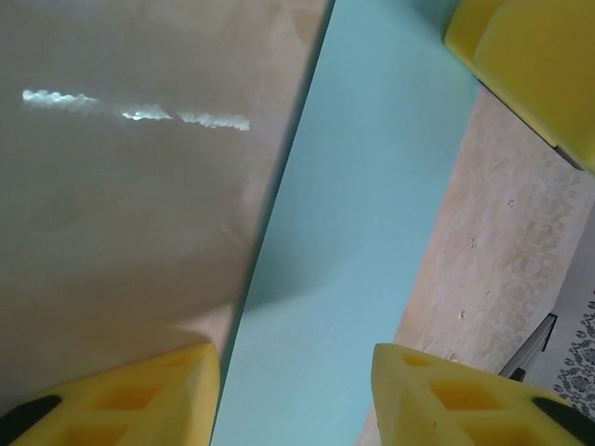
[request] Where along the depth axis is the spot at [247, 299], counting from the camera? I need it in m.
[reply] The depth is 0.096 metres.
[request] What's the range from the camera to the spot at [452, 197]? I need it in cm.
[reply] Roughly 16.8 centimetres from the viewpoint.
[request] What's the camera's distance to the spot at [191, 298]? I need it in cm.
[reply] The depth is 8.3 centimetres.
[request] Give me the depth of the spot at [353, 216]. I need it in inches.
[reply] 4.6 inches from the camera.
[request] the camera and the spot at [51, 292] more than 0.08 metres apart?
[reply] no
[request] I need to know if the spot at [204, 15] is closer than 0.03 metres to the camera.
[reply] no
